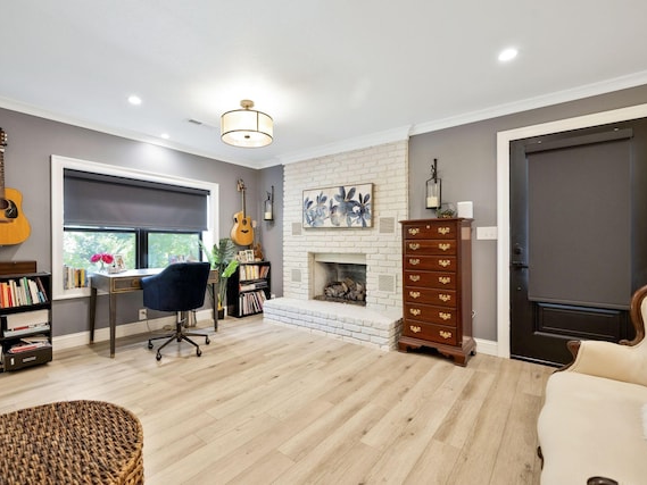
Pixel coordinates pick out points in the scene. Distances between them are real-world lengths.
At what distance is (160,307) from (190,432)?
1486 millimetres

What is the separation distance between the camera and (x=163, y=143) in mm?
3838

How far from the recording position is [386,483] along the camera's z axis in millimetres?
1483

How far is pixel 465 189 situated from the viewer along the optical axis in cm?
332

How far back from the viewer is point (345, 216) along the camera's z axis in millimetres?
4107

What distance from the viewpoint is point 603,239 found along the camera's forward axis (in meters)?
2.70

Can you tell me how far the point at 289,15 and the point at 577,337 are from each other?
3.32 m

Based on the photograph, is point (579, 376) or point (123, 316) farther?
point (123, 316)

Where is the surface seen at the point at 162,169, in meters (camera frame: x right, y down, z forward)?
(-2.04, -0.92, 3.88)

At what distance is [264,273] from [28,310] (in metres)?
2.76

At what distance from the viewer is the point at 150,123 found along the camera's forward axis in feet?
10.7

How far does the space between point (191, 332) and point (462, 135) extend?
3754mm

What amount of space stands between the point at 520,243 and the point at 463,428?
1.84 metres

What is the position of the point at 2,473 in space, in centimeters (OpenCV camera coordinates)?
(-93, 67, 87)

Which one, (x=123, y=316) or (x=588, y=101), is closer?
(x=588, y=101)

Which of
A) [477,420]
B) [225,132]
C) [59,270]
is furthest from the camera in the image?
[59,270]

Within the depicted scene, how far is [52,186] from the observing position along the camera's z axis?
2.98 m

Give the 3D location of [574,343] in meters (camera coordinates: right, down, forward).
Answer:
(1.40, 0.57, 1.86)

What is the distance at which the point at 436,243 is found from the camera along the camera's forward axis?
3.03m

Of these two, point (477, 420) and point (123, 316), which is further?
point (123, 316)

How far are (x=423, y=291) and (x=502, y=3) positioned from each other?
2.22 metres

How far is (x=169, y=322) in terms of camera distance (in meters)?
3.96

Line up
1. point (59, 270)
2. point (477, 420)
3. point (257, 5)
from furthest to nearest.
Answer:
1. point (59, 270)
2. point (477, 420)
3. point (257, 5)
